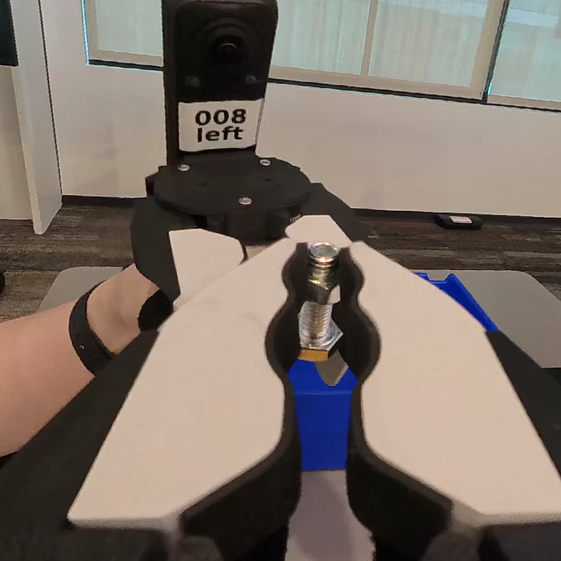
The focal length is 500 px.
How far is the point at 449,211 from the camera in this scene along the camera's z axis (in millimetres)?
3241

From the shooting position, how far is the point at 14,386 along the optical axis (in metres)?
0.383

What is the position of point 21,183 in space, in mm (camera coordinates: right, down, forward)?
(-1263, -495, 2665)

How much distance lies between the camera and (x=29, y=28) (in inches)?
93.64

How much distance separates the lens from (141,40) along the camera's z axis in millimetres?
2672

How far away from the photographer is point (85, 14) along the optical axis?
8.502ft

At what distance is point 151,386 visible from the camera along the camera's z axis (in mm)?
86

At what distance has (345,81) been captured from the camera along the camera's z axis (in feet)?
9.432

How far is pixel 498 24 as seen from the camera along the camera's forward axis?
280.3 centimetres

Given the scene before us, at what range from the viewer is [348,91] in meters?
2.832
